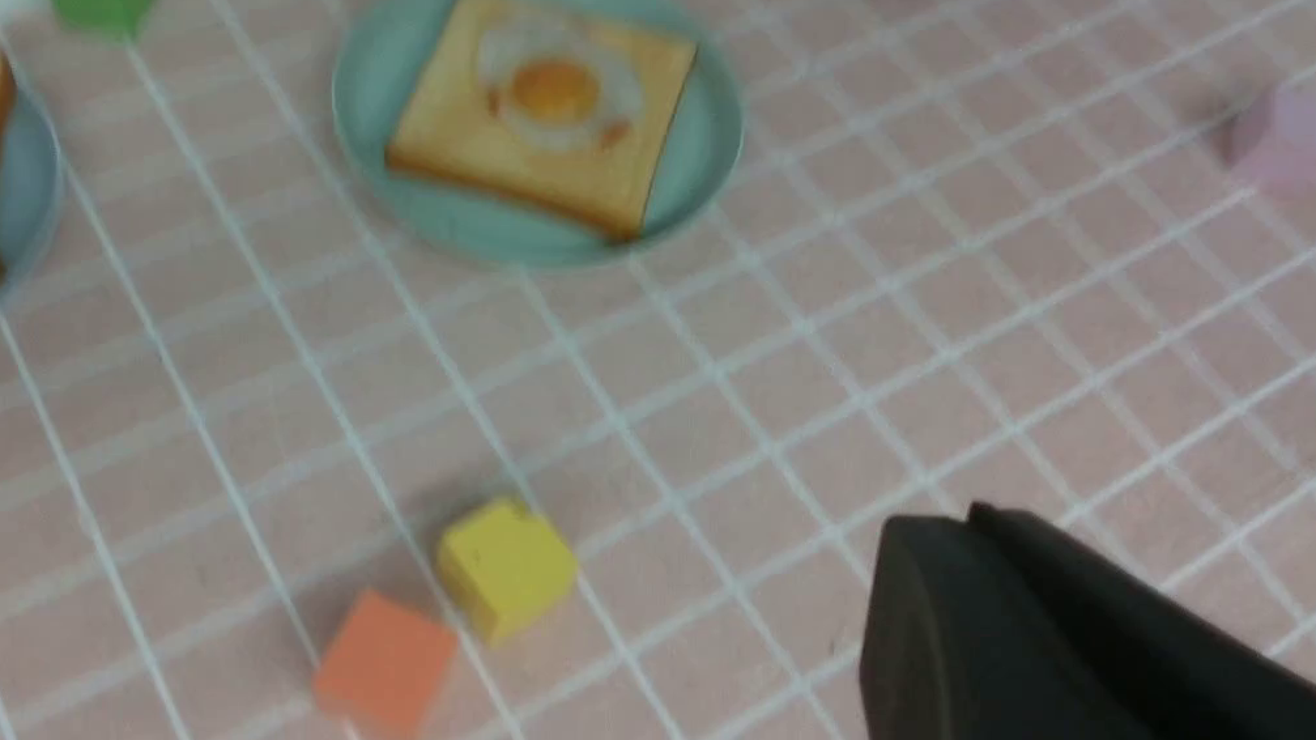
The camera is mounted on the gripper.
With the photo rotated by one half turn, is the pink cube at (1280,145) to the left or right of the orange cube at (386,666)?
left
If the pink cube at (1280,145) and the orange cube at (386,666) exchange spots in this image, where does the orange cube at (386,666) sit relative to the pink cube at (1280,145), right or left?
right
